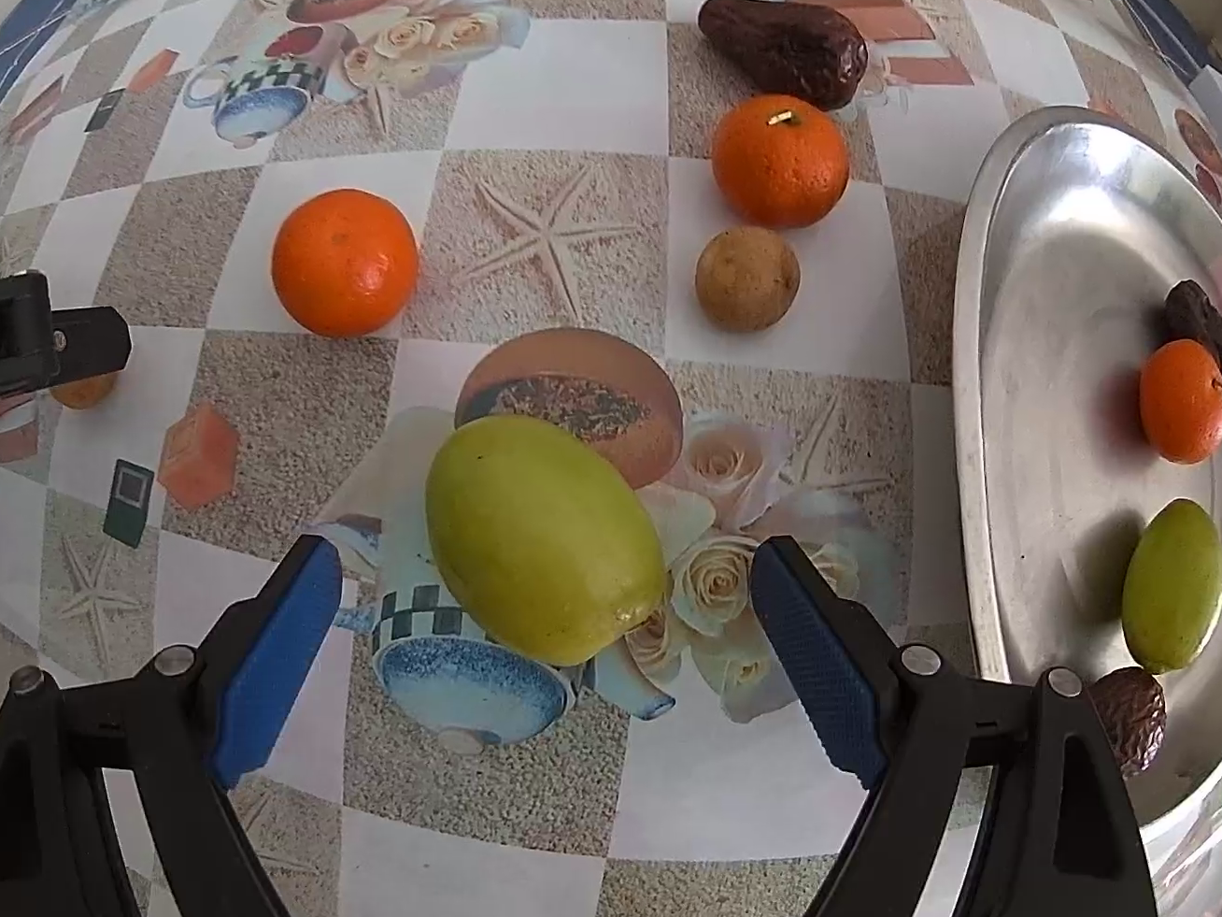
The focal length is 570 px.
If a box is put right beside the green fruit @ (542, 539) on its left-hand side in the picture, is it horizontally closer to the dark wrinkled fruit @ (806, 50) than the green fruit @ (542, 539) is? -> no
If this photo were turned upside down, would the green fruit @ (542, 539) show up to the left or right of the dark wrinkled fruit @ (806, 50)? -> right
